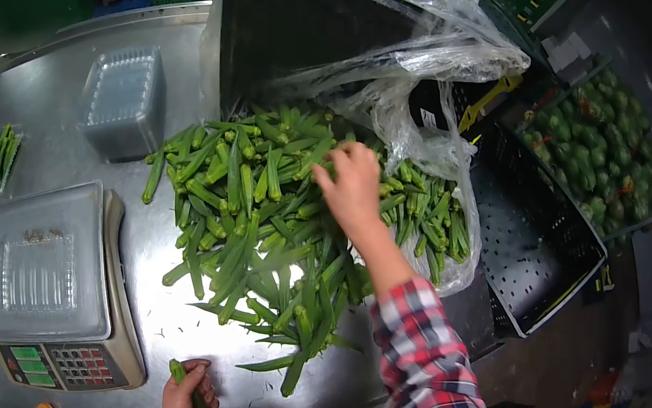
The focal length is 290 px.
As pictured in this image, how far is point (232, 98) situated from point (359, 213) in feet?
1.090

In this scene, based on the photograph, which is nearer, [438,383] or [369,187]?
[438,383]

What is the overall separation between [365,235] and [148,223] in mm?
379

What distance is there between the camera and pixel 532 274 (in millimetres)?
820

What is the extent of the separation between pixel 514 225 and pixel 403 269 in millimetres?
777

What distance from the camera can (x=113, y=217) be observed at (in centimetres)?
37.7

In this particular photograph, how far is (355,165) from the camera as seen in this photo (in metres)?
0.384

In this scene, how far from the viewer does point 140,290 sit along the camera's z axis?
1.322ft

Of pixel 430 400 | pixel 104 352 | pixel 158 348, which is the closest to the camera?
pixel 430 400

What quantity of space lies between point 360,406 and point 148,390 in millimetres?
384

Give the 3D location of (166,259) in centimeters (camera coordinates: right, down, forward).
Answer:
(-27.3, 9.2, 43.8)

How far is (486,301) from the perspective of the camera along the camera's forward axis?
0.612m

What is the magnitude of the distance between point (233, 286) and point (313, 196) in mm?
201

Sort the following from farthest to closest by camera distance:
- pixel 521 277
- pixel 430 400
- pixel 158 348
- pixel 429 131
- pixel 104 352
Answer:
pixel 521 277 → pixel 429 131 → pixel 158 348 → pixel 104 352 → pixel 430 400

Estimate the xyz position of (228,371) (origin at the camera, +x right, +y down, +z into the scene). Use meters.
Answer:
(-0.159, 0.278, 0.404)

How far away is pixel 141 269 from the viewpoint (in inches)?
16.35

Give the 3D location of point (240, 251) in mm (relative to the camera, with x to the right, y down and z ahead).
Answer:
(-130, 71, 423)

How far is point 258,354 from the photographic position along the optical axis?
0.430 metres

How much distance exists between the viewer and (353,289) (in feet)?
1.525

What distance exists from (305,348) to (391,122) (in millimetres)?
403

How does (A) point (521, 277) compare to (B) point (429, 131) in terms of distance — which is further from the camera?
(A) point (521, 277)

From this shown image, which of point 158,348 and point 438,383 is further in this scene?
point 158,348

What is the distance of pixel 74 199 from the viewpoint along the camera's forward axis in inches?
12.80
